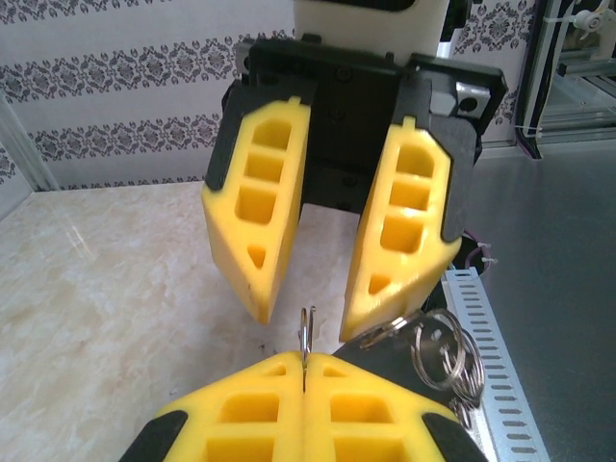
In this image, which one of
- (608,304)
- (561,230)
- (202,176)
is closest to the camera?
(608,304)

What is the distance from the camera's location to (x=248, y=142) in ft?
0.36

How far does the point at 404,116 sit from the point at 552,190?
1.921ft

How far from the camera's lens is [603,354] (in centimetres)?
36.6

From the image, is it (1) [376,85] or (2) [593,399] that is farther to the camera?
(2) [593,399]

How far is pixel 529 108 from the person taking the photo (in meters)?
0.65

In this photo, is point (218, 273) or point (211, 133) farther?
point (211, 133)

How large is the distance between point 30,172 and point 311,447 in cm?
100.8

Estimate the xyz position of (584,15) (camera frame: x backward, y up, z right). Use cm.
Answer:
(-91.0, 53.0, 68.7)

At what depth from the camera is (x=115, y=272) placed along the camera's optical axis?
0.56 m

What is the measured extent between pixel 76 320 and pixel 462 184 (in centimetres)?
53.3

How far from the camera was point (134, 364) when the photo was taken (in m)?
0.43

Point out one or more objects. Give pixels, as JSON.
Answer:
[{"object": "keyring", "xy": [306, 332]}]

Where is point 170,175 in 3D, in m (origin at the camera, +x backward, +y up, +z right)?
(-0.835, 0.129, -0.289)

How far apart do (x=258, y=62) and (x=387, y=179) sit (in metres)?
0.06

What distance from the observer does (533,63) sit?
609 mm

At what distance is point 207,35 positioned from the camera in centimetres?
64.9

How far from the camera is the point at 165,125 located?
764mm
